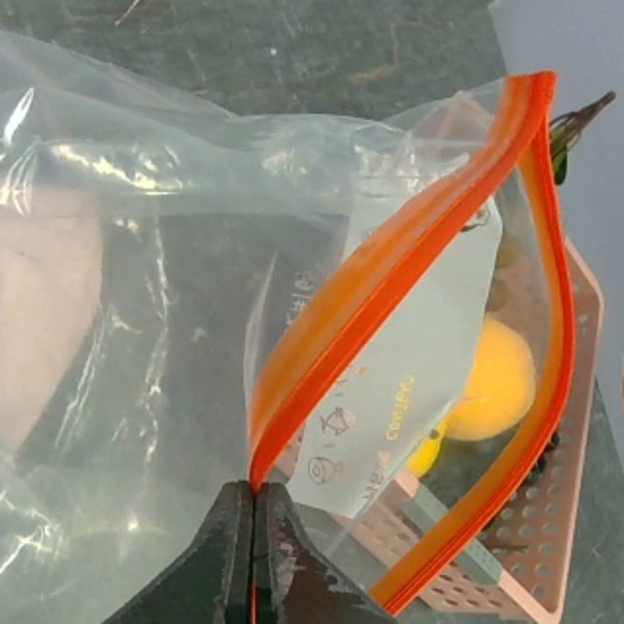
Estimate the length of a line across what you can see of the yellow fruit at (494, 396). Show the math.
Physical size: about 6.7 cm
Opposite edges: (478, 440), (518, 333)
Size in the image = sqrt((518 - 478)^2 + (440 - 333)^2) = 114 px
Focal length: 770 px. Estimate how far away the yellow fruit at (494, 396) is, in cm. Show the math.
Distance from the camera = focal length * physical size / size in the image = 770 * 6.7 / 114 = 45.3 cm
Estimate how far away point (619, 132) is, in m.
0.75
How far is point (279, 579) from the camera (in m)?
0.10
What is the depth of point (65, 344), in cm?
33.6
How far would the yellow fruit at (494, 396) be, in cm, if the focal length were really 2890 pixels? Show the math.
Distance from the camera = focal length * physical size / size in the image = 2890 * 6.7 / 114 = 169.9 cm
